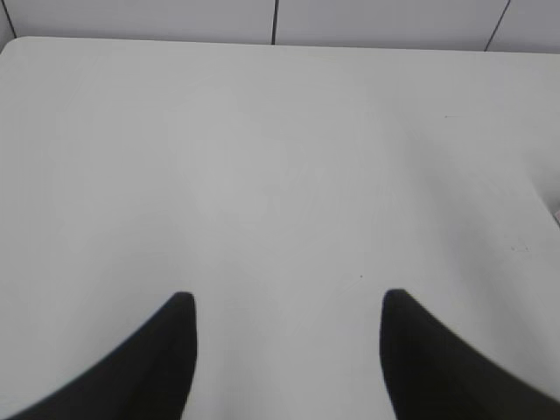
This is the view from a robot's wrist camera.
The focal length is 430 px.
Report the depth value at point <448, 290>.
15.3 in
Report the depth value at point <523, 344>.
14.2 in
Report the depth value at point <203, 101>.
21.3 in
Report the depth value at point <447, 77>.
24.5 in
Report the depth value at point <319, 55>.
25.2 in
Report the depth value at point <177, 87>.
21.9 in
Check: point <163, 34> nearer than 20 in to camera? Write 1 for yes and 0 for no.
0
